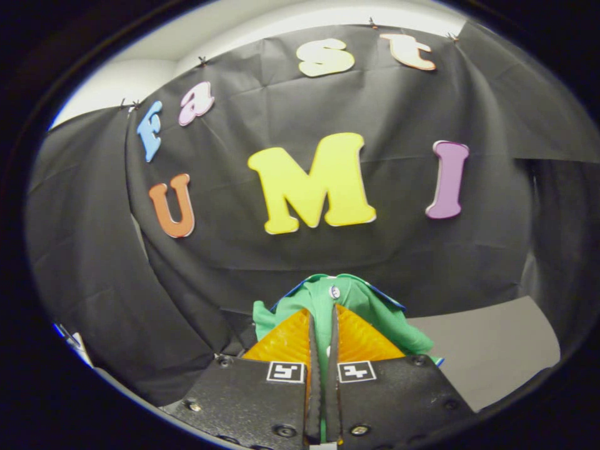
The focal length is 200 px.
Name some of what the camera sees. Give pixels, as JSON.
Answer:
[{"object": "grey counter", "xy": [483, 350]}, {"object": "green cloth", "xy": [351, 306]}]

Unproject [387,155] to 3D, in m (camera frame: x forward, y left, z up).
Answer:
(0.532, -0.258, 0.245)

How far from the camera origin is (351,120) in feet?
1.725

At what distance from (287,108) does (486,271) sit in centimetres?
102.7

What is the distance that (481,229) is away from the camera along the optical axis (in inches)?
19.73

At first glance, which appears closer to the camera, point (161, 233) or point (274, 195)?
point (274, 195)

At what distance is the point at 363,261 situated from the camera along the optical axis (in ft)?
2.178

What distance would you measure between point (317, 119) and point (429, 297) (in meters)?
0.867

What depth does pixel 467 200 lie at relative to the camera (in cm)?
50.2

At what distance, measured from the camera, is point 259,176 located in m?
0.658

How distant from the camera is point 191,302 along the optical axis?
1.000 metres

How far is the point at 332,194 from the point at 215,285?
0.750m

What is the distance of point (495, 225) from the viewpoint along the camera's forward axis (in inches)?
17.91

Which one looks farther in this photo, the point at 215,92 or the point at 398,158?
the point at 215,92

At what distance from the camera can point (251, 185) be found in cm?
67.6

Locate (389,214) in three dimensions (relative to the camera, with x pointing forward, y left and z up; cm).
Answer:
(59.0, -27.9, 4.1)

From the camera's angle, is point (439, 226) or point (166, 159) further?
point (166, 159)

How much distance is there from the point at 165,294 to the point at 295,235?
2.987 feet
